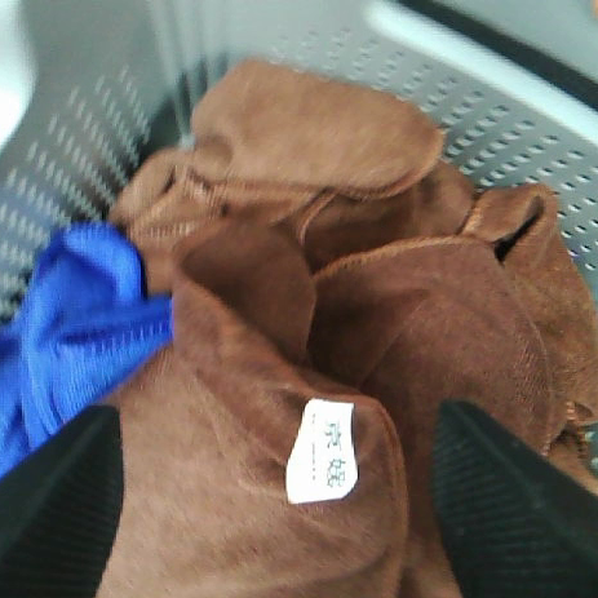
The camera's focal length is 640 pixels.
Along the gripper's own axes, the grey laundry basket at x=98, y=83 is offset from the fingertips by 5.5cm left, 5.9cm up and 11.3cm forward.
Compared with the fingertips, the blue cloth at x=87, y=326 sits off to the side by 6.8cm left.
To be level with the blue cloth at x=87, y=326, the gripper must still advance 11.3cm.
